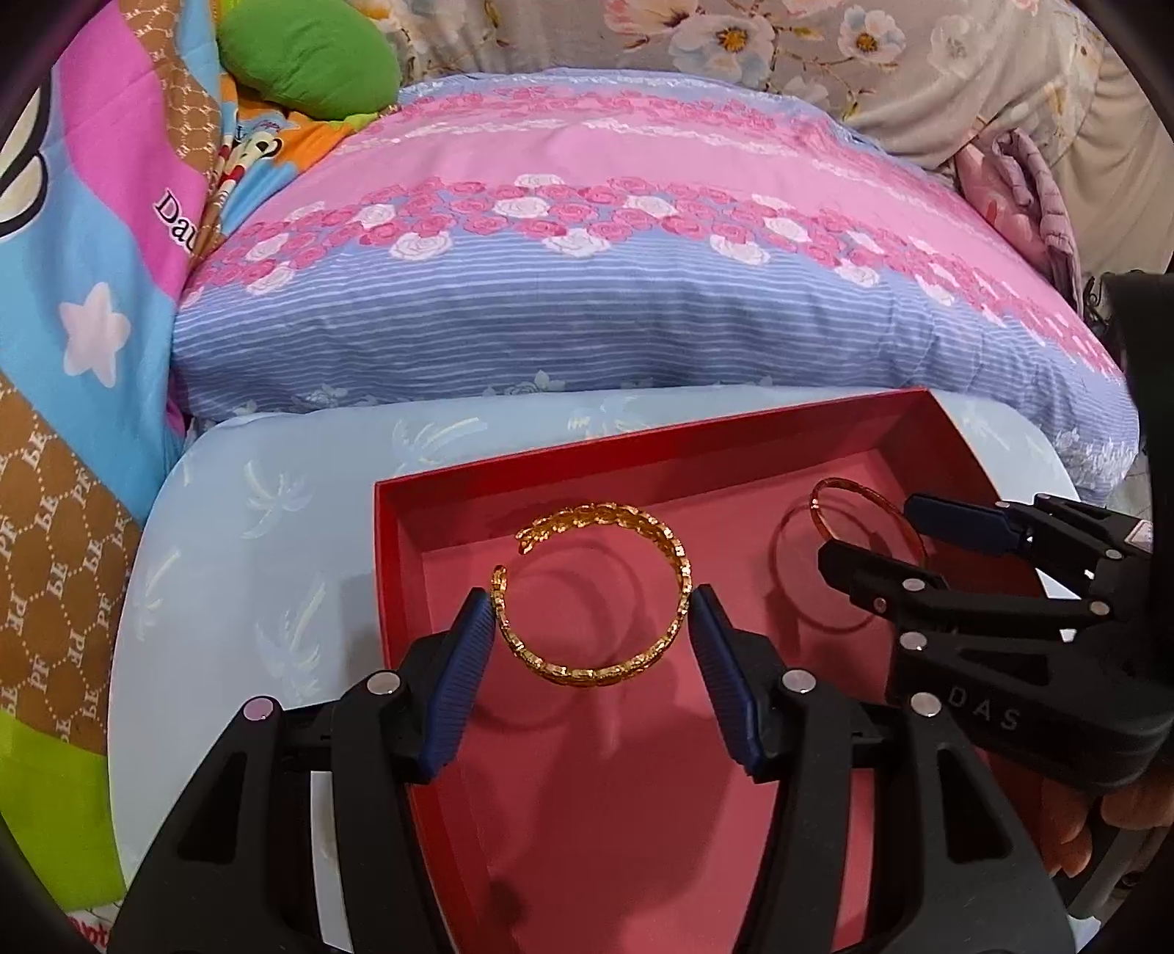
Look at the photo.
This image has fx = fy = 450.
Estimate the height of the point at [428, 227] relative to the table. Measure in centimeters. 4.3cm
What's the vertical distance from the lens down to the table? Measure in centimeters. 15.9cm
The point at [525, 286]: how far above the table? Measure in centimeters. 3.0cm
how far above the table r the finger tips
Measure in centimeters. 3.2cm
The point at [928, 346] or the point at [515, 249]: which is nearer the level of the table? The point at [928, 346]
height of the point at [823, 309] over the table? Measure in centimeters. 2.6cm
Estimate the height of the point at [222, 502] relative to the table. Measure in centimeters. 0.0cm
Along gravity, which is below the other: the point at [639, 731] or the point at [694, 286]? The point at [639, 731]
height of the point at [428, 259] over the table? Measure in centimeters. 4.0cm
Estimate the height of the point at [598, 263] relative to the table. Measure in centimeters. 3.6cm
